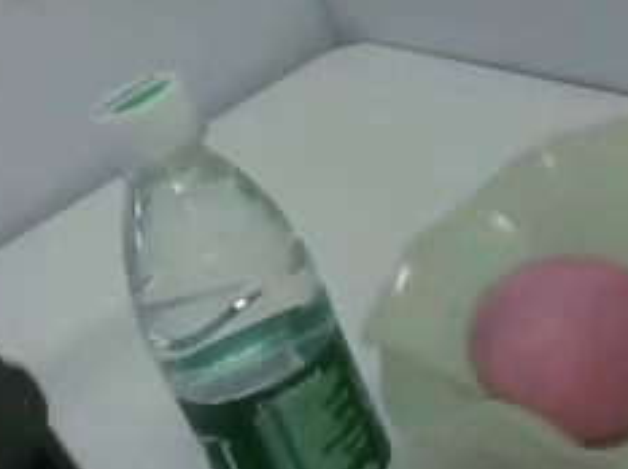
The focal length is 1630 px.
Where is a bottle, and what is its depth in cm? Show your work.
Position in the image: (233, 303)
Edge pixels: (162, 368), (321, 289)
Apparent span = sqrt((321 - 162)^2 + (368 - 289)^2) = 178 px
True span: about 5.6 cm
Distance = focal length * true span / apparent span = 1630 * 5.6 / 178 = 51.3 cm
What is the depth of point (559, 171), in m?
0.624
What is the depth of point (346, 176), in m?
0.827
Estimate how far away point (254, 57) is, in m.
0.992
